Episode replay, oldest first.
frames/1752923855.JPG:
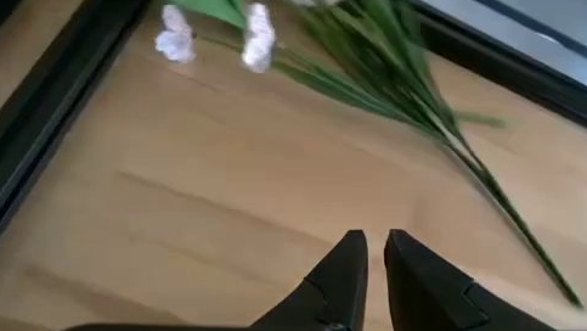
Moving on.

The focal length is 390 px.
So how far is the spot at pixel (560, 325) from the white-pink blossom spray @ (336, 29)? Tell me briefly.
Somewhere around 24.4 cm.
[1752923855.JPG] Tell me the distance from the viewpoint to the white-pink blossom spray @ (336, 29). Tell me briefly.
Roughly 26.5 cm.
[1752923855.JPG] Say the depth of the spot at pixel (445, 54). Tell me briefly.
About 29.2 cm.
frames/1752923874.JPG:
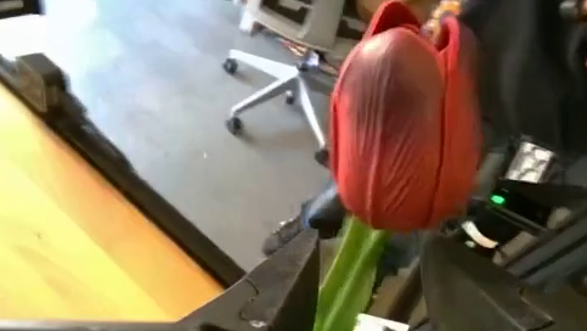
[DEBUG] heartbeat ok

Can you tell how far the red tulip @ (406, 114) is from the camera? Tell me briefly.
Depth: 8.5 cm.
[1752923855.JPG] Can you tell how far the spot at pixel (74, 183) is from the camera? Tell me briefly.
20.8 cm, roughly.
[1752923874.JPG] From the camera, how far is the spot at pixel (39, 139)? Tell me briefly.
Approximately 44.9 cm.
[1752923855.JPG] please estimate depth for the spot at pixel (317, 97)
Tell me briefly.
Estimated at 25.7 cm.
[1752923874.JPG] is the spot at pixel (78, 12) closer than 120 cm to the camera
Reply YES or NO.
NO
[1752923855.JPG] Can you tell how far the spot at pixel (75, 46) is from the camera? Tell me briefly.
Depth: 22.3 cm.
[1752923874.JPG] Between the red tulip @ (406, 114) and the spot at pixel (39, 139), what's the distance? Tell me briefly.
They're about 47.1 cm apart.
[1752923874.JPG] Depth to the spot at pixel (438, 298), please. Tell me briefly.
About 8.1 cm from the camera.
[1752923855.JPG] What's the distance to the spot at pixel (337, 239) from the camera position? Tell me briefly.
Depth: 22.7 cm.
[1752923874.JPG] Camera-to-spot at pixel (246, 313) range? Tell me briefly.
Looks like 6.2 cm.
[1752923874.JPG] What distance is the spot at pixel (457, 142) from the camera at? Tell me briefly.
Around 8.6 cm.
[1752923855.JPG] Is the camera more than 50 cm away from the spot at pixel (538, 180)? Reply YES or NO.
NO
